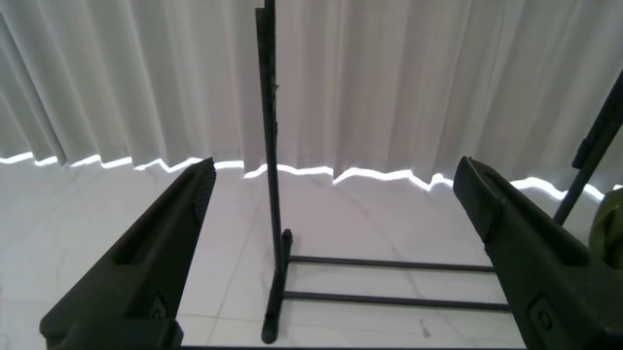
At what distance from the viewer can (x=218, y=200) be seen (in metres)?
1.32

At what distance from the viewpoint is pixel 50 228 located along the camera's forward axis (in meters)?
1.19

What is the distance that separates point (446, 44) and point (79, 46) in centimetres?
146.6

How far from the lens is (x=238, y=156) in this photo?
151.1 cm

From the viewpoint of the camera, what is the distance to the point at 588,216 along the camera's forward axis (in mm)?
1304

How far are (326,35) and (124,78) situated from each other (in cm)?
86.7

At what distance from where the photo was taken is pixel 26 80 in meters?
1.33

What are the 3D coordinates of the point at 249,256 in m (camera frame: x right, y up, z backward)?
(-0.211, -0.271, -1.083)

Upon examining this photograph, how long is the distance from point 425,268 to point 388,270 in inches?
4.89

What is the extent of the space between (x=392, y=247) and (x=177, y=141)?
42.07 inches

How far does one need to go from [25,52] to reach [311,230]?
1374 millimetres

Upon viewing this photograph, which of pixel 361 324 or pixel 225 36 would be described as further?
pixel 225 36

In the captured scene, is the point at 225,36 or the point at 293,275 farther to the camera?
the point at 225,36

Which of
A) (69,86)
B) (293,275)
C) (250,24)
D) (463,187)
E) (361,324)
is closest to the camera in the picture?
(463,187)

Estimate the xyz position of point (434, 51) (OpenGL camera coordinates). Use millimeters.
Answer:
(480, 493, -1229)

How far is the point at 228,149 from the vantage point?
1.50 meters

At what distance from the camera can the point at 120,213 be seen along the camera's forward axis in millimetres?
1261

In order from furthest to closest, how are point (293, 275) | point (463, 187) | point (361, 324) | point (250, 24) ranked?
point (250, 24), point (293, 275), point (361, 324), point (463, 187)

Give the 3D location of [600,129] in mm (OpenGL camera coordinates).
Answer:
(629, 104, -687)

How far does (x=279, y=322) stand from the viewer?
2.863ft

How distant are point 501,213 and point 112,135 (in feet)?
5.52

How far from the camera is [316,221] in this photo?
1237mm

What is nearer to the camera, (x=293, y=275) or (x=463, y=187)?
(x=463, y=187)
